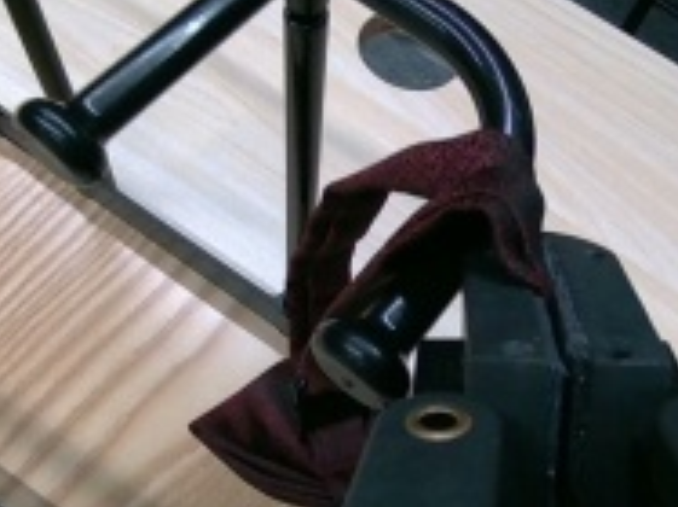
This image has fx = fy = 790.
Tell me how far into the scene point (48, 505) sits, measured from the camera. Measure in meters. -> 0.256 meters.
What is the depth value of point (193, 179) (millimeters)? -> 323 millimeters.
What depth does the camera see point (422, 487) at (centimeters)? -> 6.3 centimeters.
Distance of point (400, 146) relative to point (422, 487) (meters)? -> 0.286 meters.
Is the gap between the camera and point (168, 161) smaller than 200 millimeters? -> No.
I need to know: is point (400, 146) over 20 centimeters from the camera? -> Yes.
